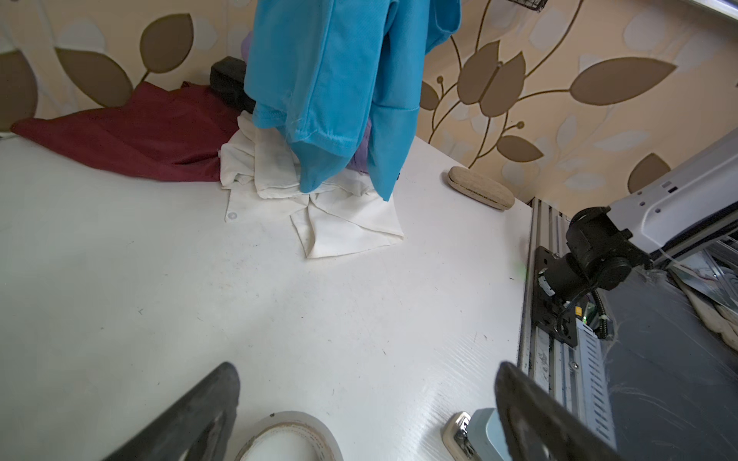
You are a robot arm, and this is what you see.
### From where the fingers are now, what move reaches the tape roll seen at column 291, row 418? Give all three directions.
Left: 5.9 cm / down: 12.9 cm / forward: 5.9 cm.

